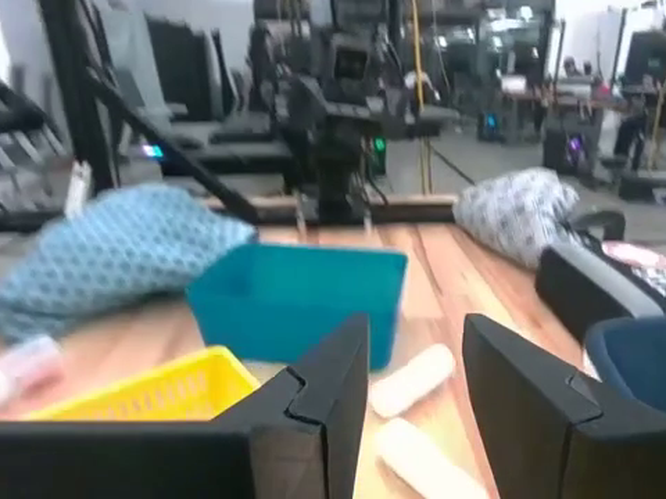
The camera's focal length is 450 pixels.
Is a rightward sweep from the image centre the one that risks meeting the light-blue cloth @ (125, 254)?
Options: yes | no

no

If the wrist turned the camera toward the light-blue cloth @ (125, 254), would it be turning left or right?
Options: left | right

left

